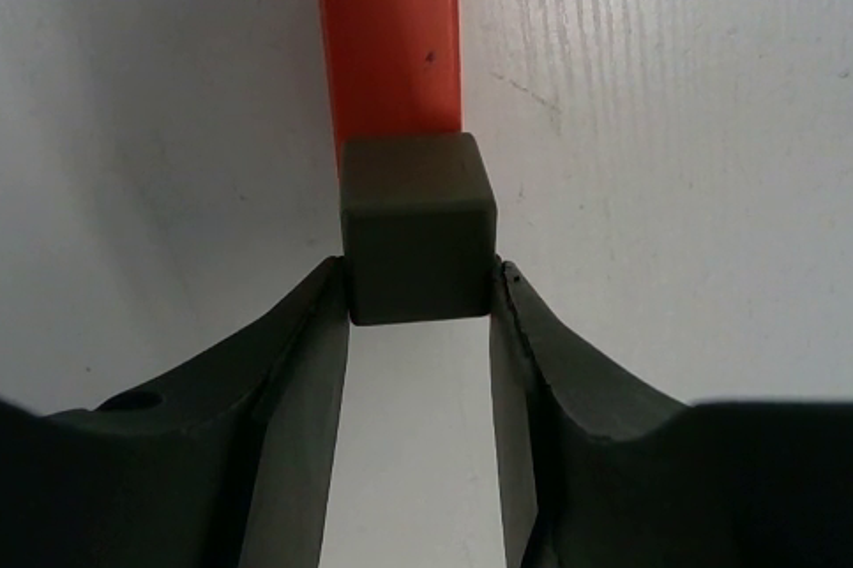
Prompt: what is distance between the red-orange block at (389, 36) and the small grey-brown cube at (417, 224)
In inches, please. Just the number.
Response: 1.8

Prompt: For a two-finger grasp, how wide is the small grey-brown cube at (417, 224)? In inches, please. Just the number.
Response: 1.1

